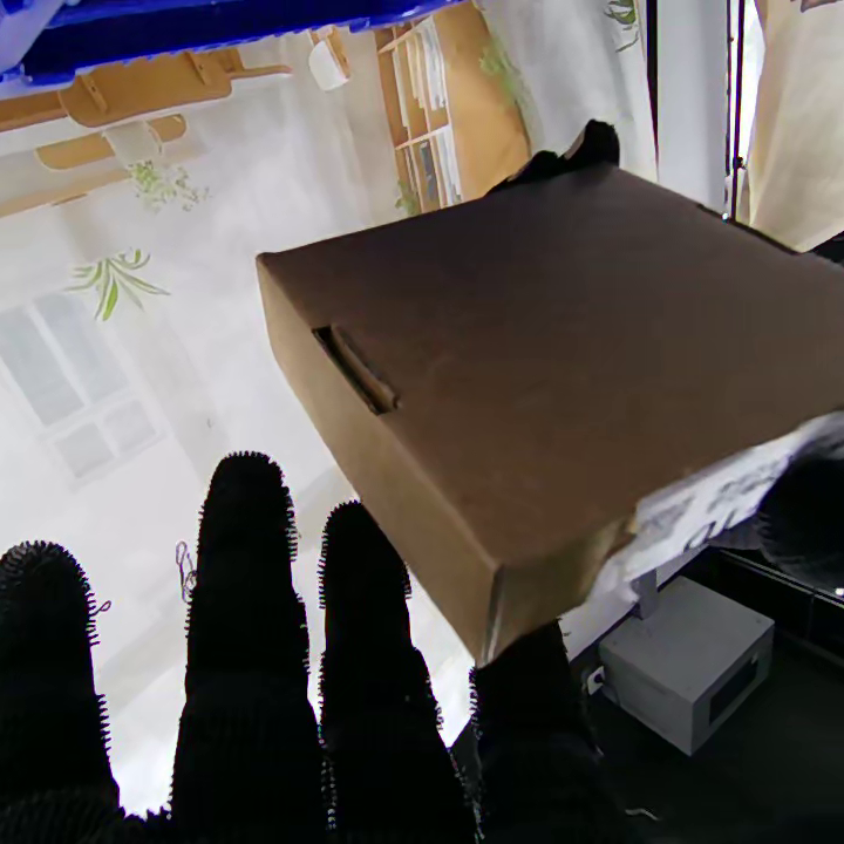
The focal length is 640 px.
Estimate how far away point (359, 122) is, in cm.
79.1
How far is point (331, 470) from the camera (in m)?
0.733
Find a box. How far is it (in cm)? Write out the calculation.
Pixel: (685, 654)
Edges: (631, 714), (736, 602)
Size in the image = √((736 - 631)² + (714 - 602)²) = 154 px
Physical size ≈ 55.2 cm
Depth = focal length · physical size / size in the image = 640 · 55.2 / 154 = 229.4 cm
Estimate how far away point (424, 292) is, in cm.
15.0
